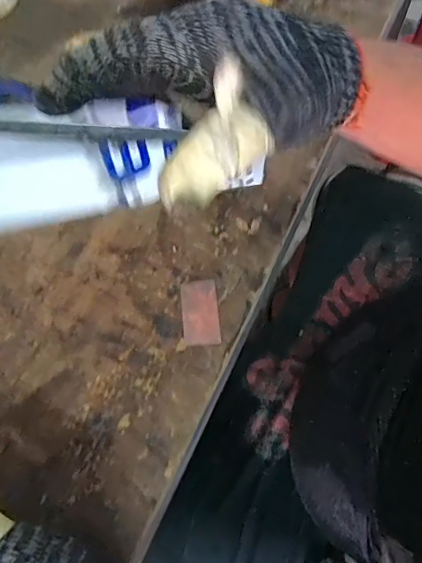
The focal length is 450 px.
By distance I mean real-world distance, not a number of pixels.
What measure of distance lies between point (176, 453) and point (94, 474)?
5.2 centimetres

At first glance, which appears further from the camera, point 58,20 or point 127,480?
point 58,20

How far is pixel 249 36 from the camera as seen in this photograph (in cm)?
19.0

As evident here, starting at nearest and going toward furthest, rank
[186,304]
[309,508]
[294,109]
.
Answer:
[294,109]
[186,304]
[309,508]

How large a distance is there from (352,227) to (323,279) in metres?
0.073

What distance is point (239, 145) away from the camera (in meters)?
0.182

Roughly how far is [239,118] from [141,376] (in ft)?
0.651

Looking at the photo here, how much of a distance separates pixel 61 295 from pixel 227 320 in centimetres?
12.4

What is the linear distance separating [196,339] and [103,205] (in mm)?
156

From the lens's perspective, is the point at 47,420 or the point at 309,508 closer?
the point at 47,420

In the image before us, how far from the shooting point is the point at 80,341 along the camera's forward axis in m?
0.327

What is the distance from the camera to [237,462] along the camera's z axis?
1.458 feet

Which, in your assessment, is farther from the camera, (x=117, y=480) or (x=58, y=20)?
(x=58, y=20)

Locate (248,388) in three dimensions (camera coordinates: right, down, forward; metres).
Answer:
(0.041, 0.115, 0.500)

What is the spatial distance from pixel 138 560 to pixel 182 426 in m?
0.076

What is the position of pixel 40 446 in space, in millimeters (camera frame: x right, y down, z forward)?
(-109, 105, 308)

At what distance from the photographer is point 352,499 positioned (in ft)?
1.160

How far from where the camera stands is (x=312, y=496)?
0.394 metres

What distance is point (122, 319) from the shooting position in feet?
1.081

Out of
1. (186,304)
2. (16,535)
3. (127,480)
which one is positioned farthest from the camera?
(186,304)

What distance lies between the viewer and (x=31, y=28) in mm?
422

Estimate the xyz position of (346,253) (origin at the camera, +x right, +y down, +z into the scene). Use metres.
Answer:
(0.166, -0.035, 0.538)

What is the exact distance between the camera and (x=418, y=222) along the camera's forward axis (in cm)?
50.7
